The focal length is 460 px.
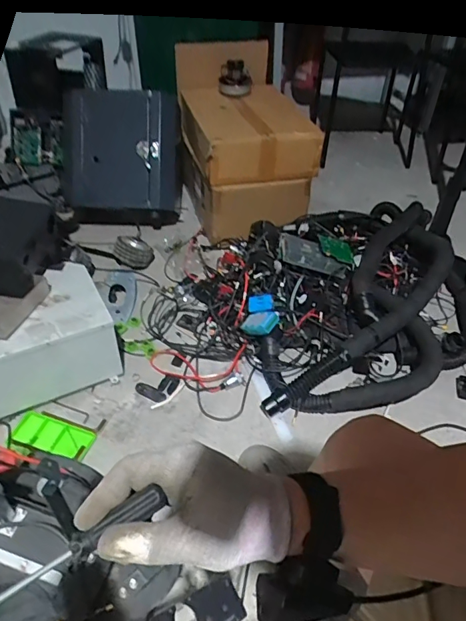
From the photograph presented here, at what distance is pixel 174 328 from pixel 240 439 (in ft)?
1.276

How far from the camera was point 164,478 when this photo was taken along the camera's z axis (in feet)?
0.993

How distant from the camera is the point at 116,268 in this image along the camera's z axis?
1.441m

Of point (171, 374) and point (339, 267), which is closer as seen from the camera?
point (171, 374)

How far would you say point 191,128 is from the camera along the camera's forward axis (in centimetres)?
171.8

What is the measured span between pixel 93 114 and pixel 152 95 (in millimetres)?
200

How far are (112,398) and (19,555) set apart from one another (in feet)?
1.472

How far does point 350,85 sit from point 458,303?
1129 mm

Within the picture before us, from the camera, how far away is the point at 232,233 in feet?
5.214

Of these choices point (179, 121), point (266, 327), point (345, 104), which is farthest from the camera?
point (345, 104)

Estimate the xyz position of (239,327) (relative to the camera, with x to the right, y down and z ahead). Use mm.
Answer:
(18, 47, 1273)

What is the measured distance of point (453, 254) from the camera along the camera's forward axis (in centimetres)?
146.9

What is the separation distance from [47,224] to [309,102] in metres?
1.577

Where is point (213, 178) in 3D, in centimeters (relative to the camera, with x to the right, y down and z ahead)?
(-5.9, -41.0, 142.3)

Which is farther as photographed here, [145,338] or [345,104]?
[345,104]

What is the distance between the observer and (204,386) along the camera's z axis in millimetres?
1168

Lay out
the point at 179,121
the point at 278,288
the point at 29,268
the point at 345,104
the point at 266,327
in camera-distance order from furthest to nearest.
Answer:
the point at 345,104 → the point at 179,121 → the point at 278,288 → the point at 266,327 → the point at 29,268

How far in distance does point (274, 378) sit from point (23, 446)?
0.597 metres

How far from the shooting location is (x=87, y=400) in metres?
1.133

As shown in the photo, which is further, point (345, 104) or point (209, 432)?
point (345, 104)

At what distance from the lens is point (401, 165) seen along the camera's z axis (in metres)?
2.061

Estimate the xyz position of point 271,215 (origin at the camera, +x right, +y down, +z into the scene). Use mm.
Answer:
(129, -319, 1535)

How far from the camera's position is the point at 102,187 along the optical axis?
1.531 m
